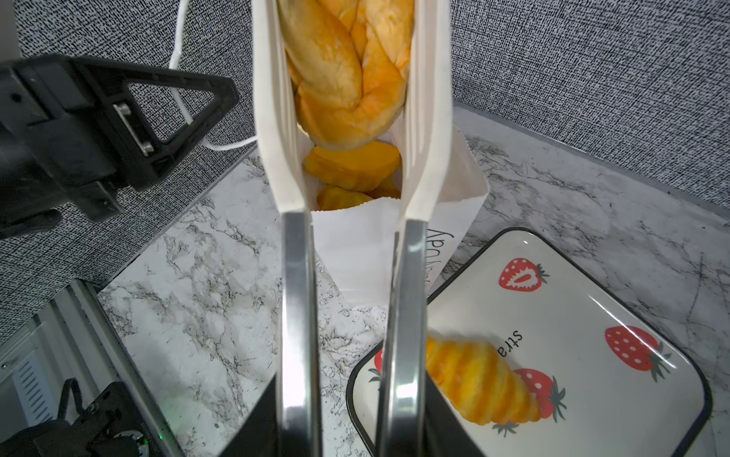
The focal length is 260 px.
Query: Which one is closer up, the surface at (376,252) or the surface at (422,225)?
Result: The surface at (422,225)
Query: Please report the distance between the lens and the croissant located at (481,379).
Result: Approx. 28cm
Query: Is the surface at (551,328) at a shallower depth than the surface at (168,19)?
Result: Yep
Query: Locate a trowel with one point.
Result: Trowel not visible
